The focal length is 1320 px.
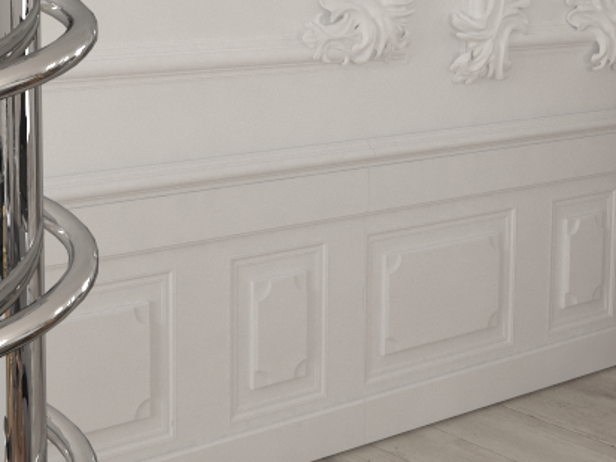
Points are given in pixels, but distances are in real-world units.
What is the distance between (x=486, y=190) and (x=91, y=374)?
128 centimetres

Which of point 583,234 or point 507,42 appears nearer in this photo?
point 507,42

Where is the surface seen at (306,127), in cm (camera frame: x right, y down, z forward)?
(0, -26, 323)

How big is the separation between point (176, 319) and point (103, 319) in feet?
0.67

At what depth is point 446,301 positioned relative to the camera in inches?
143

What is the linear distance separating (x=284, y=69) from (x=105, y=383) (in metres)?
0.84

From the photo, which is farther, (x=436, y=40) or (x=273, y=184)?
(x=436, y=40)

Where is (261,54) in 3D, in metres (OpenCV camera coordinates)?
(-0.11, -0.41, 3.06)

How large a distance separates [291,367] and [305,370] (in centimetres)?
5

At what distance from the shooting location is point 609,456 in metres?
3.48

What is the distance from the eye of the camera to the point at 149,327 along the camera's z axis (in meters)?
3.01

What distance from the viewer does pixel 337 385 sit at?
3.44m

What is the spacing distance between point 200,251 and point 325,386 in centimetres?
56

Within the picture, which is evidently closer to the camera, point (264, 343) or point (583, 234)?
point (264, 343)

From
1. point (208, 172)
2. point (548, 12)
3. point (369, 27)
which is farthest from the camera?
point (548, 12)

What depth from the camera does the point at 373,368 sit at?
3523 mm

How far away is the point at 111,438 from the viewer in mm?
3021

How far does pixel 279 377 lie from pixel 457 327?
62 cm

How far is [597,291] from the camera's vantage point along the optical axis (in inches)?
160

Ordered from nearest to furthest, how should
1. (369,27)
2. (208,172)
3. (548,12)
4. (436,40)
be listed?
(208,172), (369,27), (436,40), (548,12)

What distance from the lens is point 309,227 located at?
3279mm

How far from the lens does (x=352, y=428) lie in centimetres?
348

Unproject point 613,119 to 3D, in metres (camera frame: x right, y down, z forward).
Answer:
(0.91, -0.33, 3.94)
